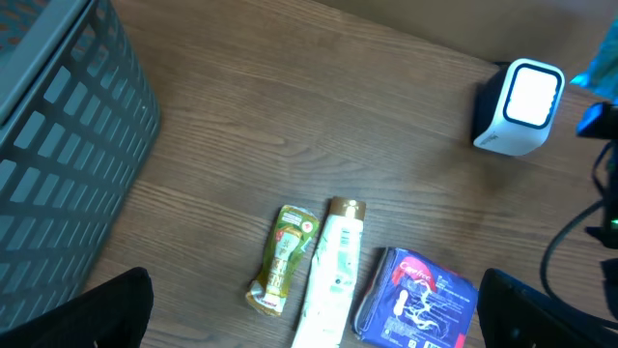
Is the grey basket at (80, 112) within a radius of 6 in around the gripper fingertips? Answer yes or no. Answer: No
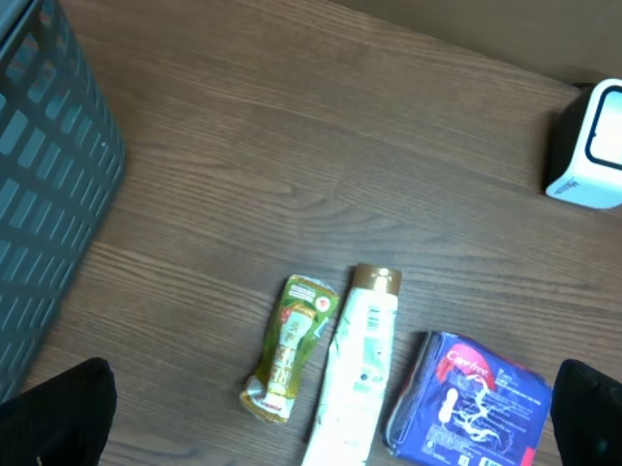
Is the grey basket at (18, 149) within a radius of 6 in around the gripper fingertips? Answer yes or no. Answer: No
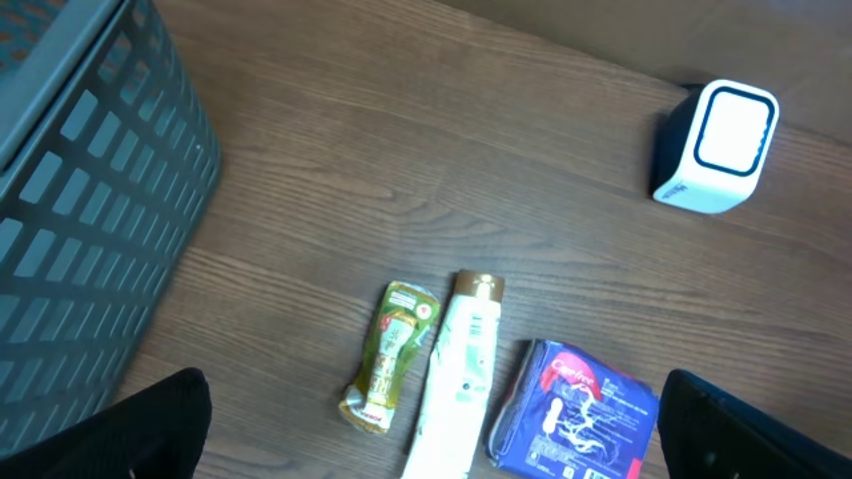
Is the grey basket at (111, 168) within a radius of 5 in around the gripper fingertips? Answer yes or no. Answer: No
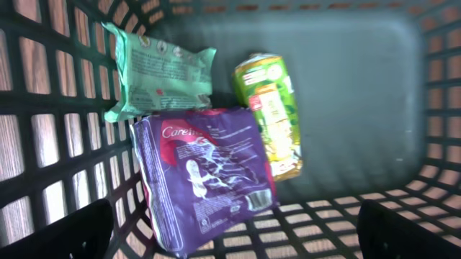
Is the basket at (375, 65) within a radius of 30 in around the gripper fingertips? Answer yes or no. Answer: Yes
